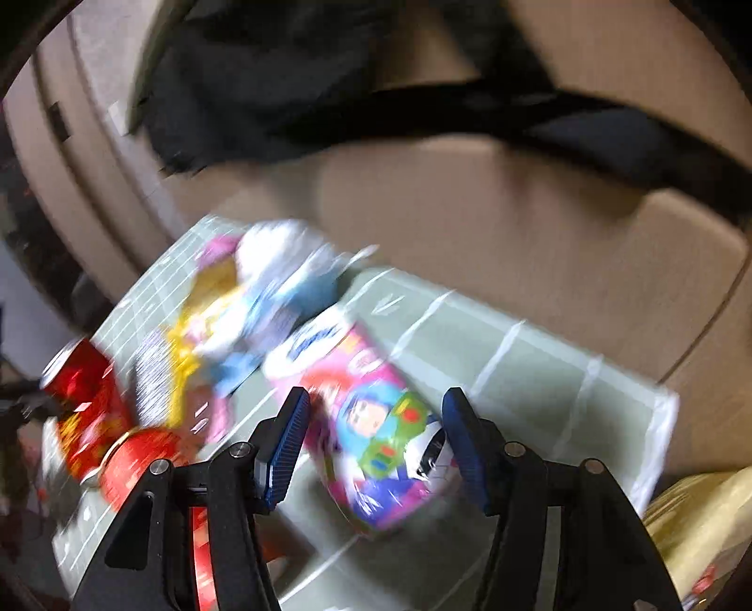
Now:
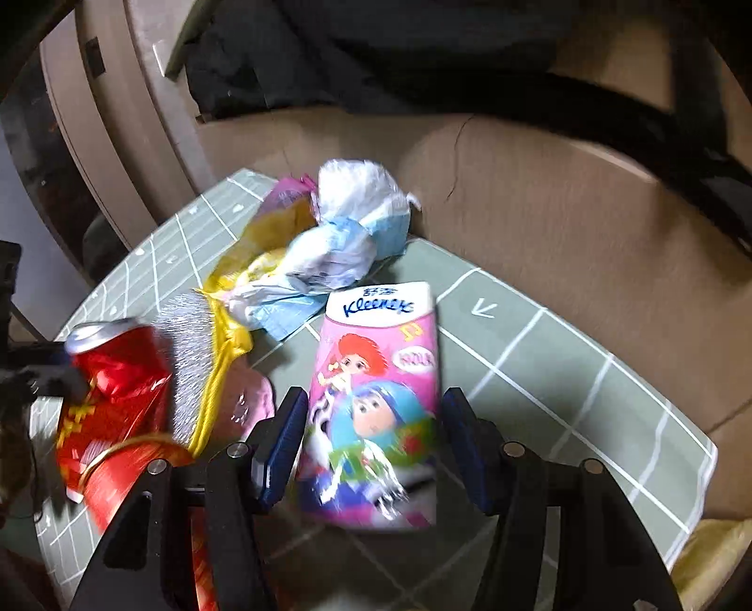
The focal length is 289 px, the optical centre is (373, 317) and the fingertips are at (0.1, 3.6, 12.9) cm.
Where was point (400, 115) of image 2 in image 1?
[296, 158]
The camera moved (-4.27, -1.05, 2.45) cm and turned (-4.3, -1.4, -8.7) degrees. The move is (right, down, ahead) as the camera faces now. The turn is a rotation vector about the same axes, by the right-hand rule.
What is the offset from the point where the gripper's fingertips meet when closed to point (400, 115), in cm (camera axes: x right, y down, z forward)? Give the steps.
Match in image 1: (296, 158)
Lens distortion: too large to triangulate
Estimated depth ≈ 13.5 cm
Right of the camera ≈ 1.5 cm
Down from the camera ≈ -11.5 cm
From the fingertips = (right, down, depth) − fingertips = (1.5, -11.5, 13.5) − (0.1, 3.6, 12.9) = (1.4, -15.1, 0.6) cm
Between the fingers? no
